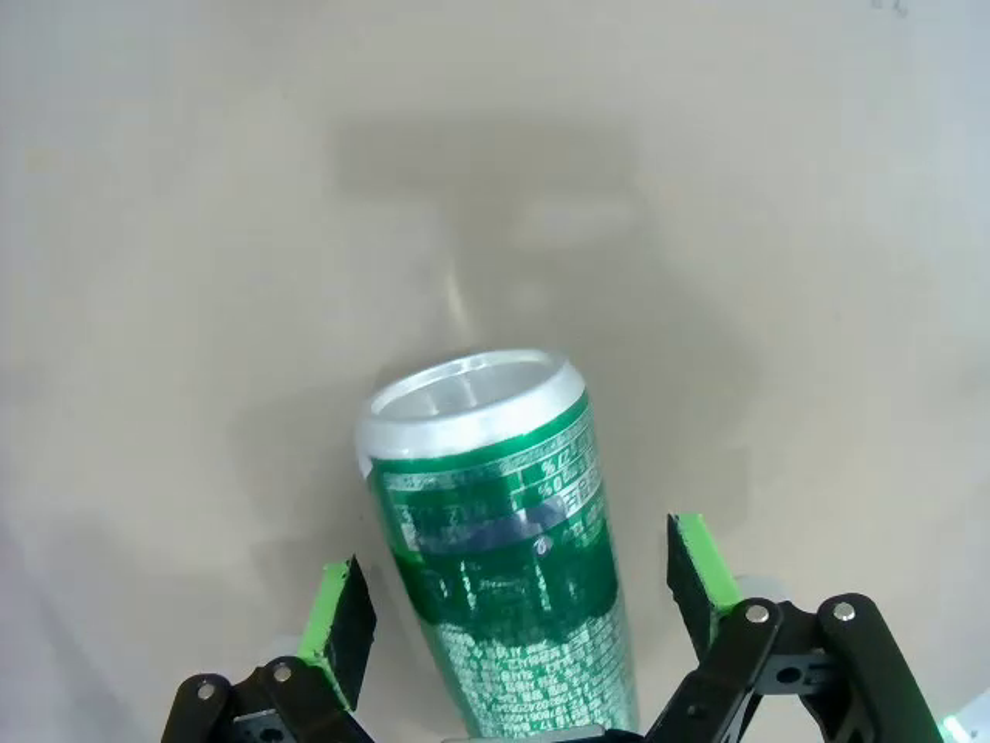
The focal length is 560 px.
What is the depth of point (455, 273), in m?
0.146
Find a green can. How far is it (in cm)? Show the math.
Location: (503, 542)
Edge pixels: (397, 567), (610, 532)
Apparent size = √((610 − 397)² + (567 − 532)²) = 216 px
Physical size ≈ 4.8 cm
Distance = focal length × physical size / apparent size = 560 × 4.8 / 216 = 12.4 cm
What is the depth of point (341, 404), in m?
0.151
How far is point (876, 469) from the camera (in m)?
0.178
